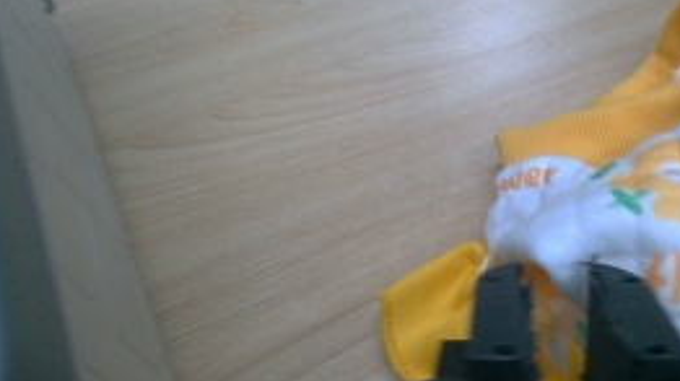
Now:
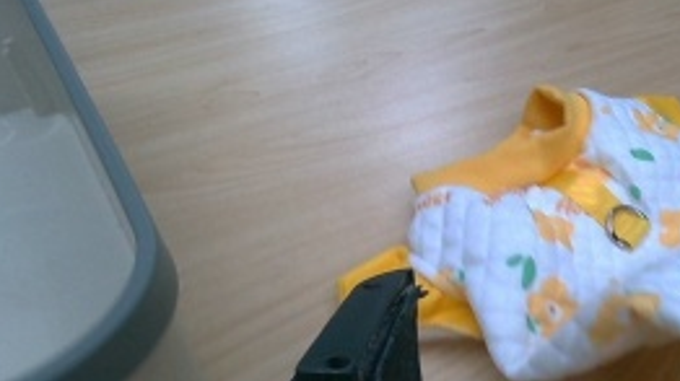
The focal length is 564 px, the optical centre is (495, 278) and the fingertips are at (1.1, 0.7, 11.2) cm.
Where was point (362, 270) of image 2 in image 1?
[416, 282]
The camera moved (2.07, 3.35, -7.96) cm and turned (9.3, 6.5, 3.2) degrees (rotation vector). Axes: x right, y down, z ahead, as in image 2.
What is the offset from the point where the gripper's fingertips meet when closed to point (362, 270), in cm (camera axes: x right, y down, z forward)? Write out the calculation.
In image 1: (416, 282)
Lens distortion: small
Corrected for the turn = (416, 282) rotated by (-9.3, -6.5, -3.2) degrees = (351, 382)
Disparity in y = 382 - 270 = 112 px
Pixels from centre = 382 - 278 = 104 px
Depth = (focal length * move down - pixels from centre * move ahead) / disparity = (564 * 3.35 - 104 * (-7.96)) / 112 = (1889.4 - (-827.84)) / 112 = 2717.24 / 112 = 24.3 cm
Right of the camera = (x - centre x) * depth / focal length = (362 - 495) * 24.3 / 564 = -5.7 cm
Down from the camera = (y - centre y) * depth / focal length = (270 - 278) * 24.3 / 564 = -0.3 cm
Offset = (right, down, depth) - fingertips = (-5.7, -0.3, 24.3) - (1.1, 0.7, 11.2) = (-6.8, -1.0, 13.1) cm
Between the fingers? no
